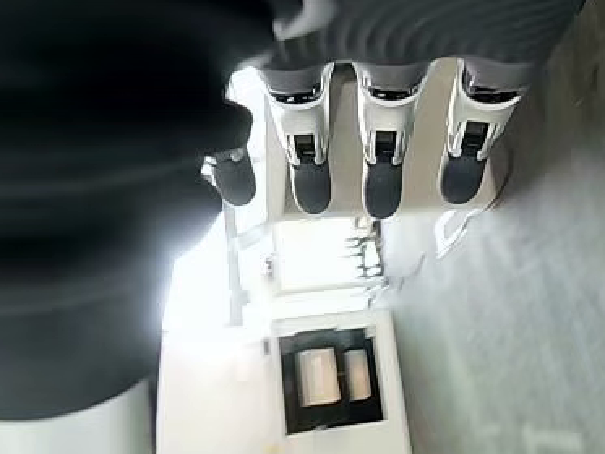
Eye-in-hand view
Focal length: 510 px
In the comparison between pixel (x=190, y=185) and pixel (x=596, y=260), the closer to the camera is pixel (x=190, y=185).
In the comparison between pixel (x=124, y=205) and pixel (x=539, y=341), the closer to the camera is pixel (x=124, y=205).
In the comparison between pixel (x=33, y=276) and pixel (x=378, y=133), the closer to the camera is pixel (x=33, y=276).
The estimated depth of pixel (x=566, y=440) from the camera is 40.0 in.
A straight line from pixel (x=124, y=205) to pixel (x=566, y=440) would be 47.7 in long.
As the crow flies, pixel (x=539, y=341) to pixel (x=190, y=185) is 47.8 in.
